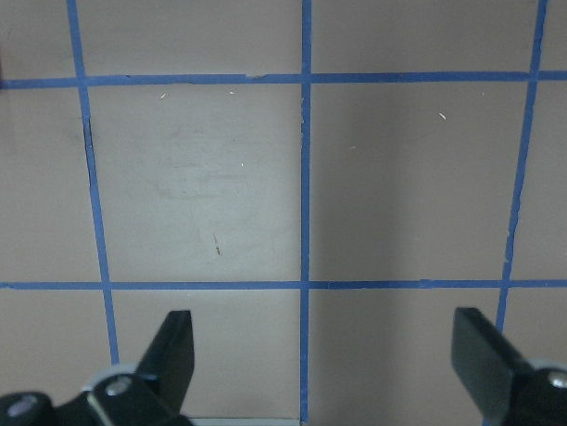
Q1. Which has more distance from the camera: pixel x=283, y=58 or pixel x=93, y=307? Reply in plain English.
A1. Pixel x=93, y=307 is deeper.

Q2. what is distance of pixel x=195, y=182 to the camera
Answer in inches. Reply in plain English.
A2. Looks like 19.3 in.

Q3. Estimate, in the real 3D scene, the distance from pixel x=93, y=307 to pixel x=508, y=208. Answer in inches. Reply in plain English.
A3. About 19.9 in apart.

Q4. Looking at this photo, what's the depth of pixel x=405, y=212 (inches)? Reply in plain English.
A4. About 19.4 in.

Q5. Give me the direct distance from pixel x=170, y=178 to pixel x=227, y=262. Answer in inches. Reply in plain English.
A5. The distance is about 4.6 in.

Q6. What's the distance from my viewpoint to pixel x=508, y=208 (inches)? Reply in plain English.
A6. Pixel x=508, y=208 sits about 19.3 in away.

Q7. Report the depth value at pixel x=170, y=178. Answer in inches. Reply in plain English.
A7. It's about 19.2 in away.

